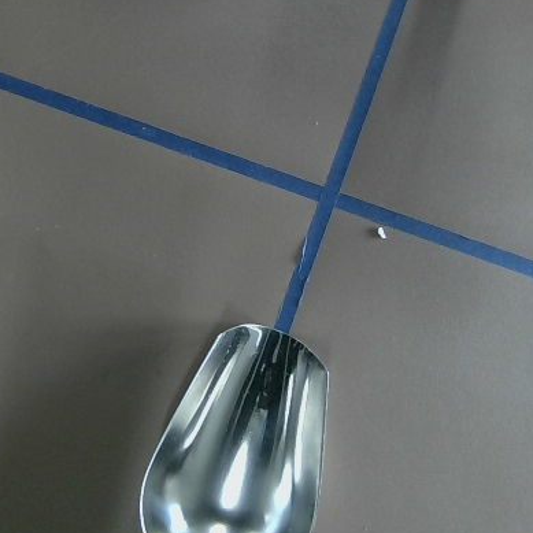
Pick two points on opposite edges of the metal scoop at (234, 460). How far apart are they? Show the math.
Real size ≈ 9.6 cm
Edges: (157, 448), (319, 475)
Size in the image = √((319 − 157)² + (475 − 448)²) = 164 px
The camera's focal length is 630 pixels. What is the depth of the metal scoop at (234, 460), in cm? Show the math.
Distance from the camera = focal length × real size / size in the image = 630 × 9.6 / 164 = 36.9 cm
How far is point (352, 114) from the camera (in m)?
0.401
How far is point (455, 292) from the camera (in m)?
0.398
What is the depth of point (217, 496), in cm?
36.2
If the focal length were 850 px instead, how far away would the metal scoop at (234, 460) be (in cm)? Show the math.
Distance from the camera = focal length × real size / size in the image = 850 × 9.6 / 164 = 49.8 cm
